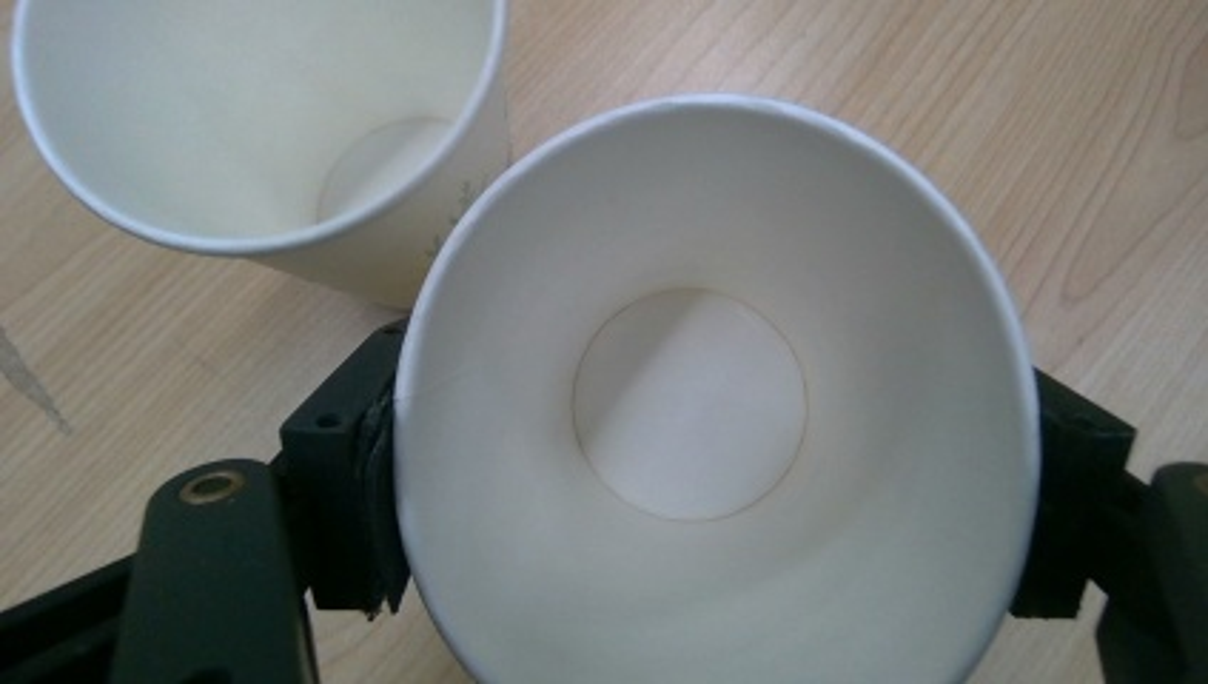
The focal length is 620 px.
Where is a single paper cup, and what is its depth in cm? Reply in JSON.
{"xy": [713, 414], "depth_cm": 12.3}
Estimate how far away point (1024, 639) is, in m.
0.144
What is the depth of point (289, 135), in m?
0.148
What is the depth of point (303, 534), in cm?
6.6
